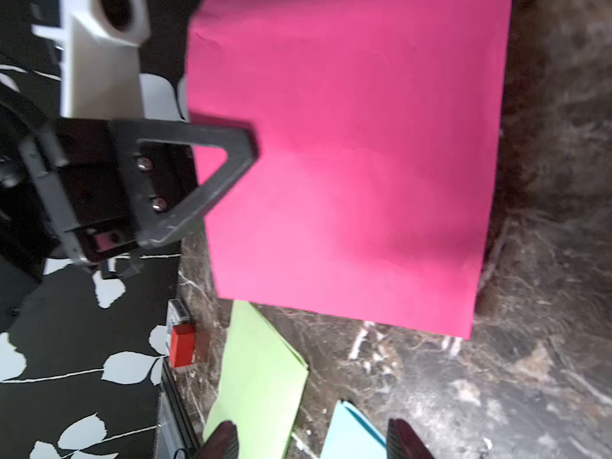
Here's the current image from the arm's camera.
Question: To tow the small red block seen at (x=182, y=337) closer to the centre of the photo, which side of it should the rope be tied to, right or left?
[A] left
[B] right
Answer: [B]

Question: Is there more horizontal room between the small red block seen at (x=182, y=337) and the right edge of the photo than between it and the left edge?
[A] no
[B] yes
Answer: [B]

